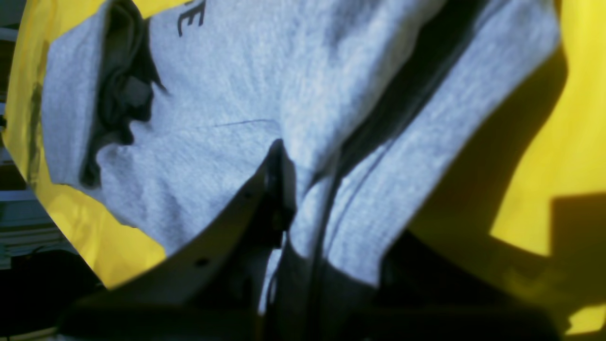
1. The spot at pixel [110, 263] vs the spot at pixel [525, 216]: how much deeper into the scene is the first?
by 7.5 in
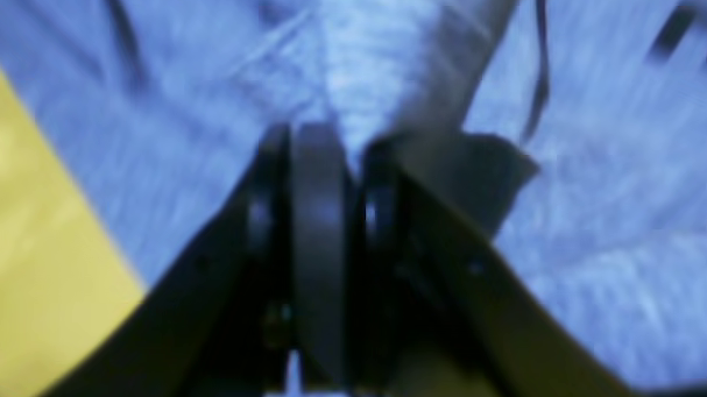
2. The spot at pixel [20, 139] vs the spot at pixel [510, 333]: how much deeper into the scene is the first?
by 8.1 in
